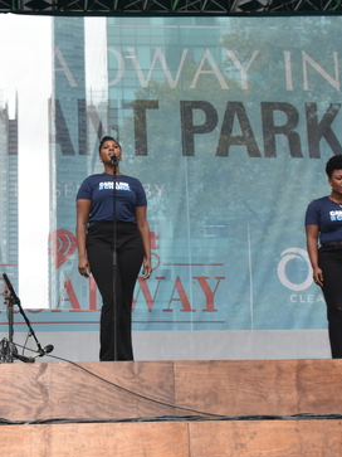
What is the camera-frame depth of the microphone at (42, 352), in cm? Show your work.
Edges: (33, 358), (53, 345)
Real size across the line of sight ≈ 10.0 cm
Apparent size = √((53 - 33)² + (358 - 345)²) = 24 px
Focal length ≈ 760 px
Depth = focal length × real size / apparent size = 760 × 10.0 / 24 = 316.7 cm
